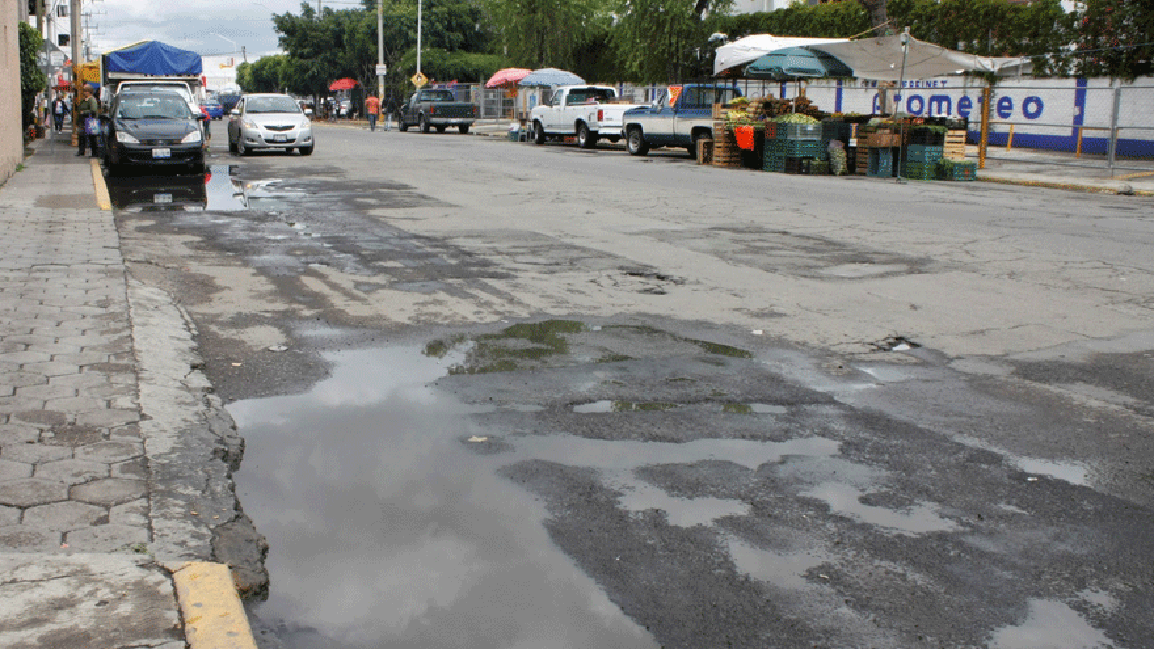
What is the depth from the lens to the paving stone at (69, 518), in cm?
410.2
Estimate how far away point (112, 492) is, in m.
4.359
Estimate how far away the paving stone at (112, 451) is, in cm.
480.1
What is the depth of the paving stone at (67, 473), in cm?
455.1
